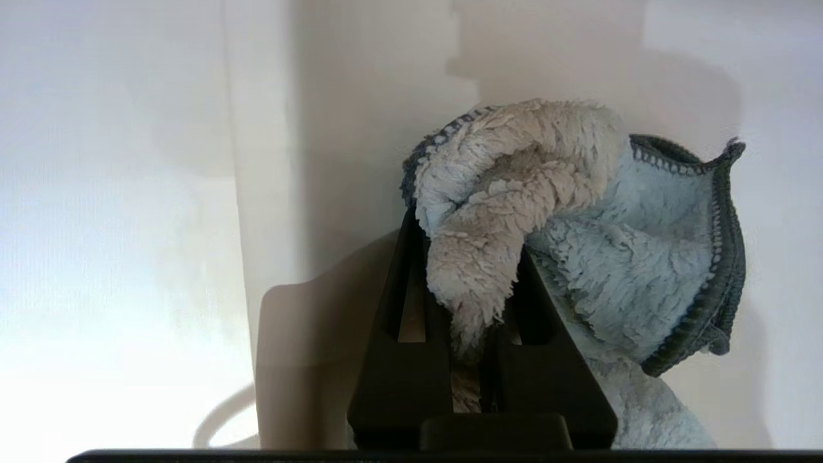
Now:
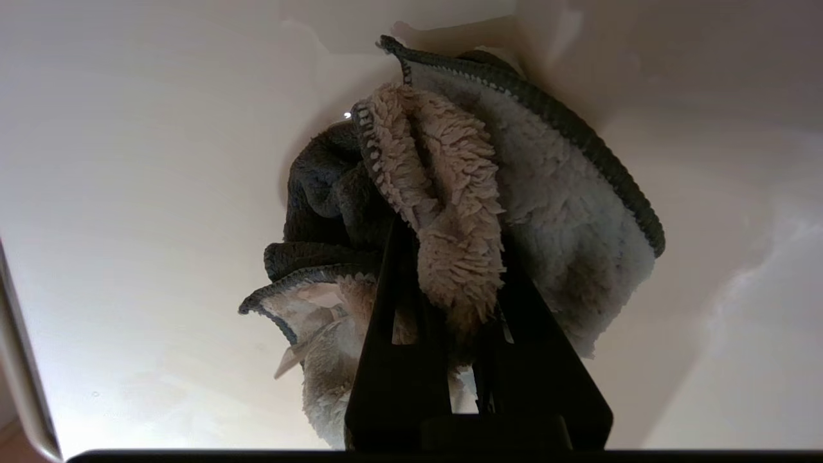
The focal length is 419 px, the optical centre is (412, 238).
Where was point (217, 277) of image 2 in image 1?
[250, 124]
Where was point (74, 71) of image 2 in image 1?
out of view
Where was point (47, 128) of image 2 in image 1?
out of view
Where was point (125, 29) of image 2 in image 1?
out of view
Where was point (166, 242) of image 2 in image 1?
[191, 76]
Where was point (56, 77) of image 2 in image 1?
out of view
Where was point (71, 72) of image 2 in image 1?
out of view
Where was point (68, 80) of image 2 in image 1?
out of view
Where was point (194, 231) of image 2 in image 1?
[226, 55]
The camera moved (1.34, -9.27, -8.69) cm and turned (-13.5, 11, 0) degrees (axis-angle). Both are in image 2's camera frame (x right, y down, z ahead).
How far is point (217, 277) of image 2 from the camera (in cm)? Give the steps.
In image 1: (250, 124)
Lens distortion: small
Corrected for the turn = (250, 124) rotated by (13.5, -11, 0) degrees = (124, -12)
Parallax in y = -12 - 277 = -289 px
Pixels from centre = -12 - 238 = -250 px
Depth = (focal length * move down - pixels from centre * move ahead) / parallax = (419 * (-9.27) - (-250) * (-8.69)) / (-289) = (-3884.13 - 2172.5) / (-289) = -6056.63 / (-289) = 21.0 cm
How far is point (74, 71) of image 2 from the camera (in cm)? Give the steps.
In image 1: out of view, so can't triangulate
Depth by eye ~ 17.4 cm
